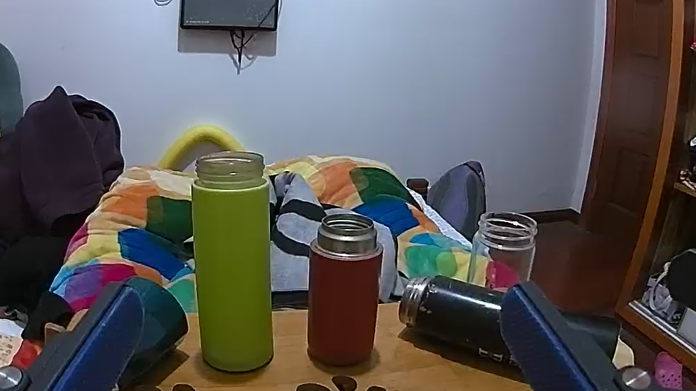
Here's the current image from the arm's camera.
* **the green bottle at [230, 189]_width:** 5.8 centimetres
